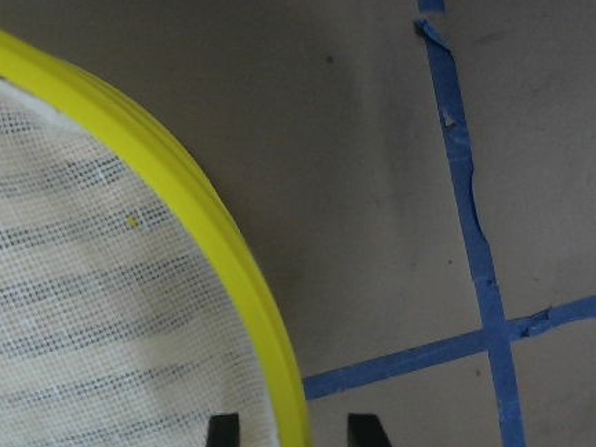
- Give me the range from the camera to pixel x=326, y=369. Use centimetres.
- 26.5 centimetres
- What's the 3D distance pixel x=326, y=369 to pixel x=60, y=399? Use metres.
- 0.129 metres
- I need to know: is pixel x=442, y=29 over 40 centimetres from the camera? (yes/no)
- No
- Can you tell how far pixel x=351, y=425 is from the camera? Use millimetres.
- 152 millimetres
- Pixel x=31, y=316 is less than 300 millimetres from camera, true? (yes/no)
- Yes
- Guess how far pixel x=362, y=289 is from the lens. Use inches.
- 10.3 inches
